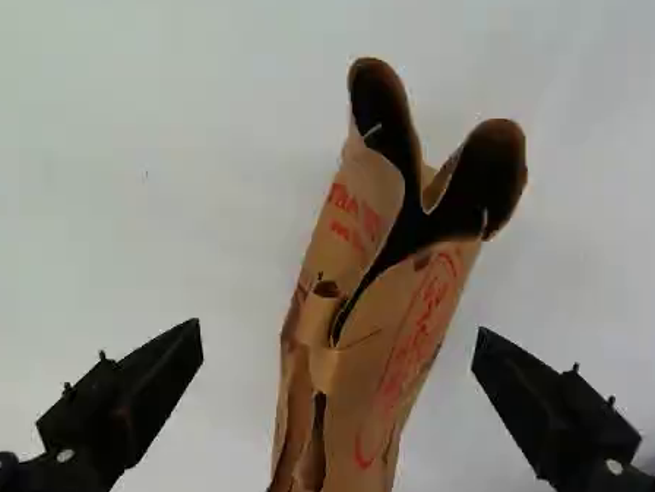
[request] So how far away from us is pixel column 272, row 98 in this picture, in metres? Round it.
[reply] 0.50 metres
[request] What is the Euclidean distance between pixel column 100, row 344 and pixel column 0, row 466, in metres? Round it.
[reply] 0.61 metres
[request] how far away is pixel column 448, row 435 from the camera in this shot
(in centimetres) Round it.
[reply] 54 centimetres
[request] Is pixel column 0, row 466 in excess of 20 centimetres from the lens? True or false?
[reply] false
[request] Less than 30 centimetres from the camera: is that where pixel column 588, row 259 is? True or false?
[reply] false
